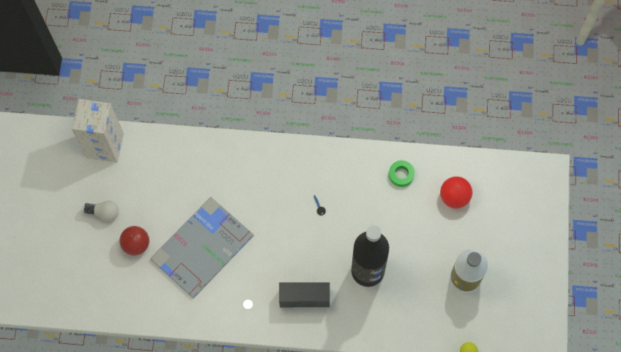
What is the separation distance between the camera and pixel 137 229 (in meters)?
2.63

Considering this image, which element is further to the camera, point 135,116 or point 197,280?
point 135,116

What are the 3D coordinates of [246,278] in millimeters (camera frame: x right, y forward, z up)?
(-145, 2653, -231)

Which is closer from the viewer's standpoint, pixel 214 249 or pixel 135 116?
pixel 214 249

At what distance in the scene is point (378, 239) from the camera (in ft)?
7.81

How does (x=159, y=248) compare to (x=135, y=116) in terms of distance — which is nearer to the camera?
(x=159, y=248)

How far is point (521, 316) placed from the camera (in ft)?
8.59

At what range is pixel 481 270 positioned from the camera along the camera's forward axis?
8.281 feet

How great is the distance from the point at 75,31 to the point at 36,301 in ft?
4.37

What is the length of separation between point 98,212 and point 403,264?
27.72 inches

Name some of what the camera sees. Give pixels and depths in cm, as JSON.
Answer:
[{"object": "bottle", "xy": [469, 270], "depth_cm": 251.8}, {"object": "box", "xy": [97, 130], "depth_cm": 257.6}]

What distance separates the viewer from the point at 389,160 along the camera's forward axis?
2.75 metres

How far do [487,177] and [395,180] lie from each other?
216mm

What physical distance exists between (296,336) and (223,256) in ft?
0.81

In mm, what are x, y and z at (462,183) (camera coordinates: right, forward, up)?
(344, 2655, -17)

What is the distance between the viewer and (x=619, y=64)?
12.091 ft

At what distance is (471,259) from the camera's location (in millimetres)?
2496

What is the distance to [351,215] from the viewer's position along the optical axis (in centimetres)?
270.0
